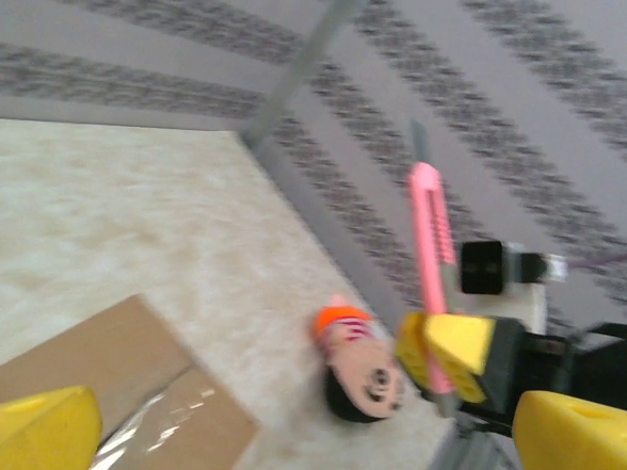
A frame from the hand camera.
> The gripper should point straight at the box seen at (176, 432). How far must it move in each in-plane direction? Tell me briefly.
Shift 8.0 centimeters to the left and 13.8 centimeters down.
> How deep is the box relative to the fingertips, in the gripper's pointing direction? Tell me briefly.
Something like 11.4 centimeters.
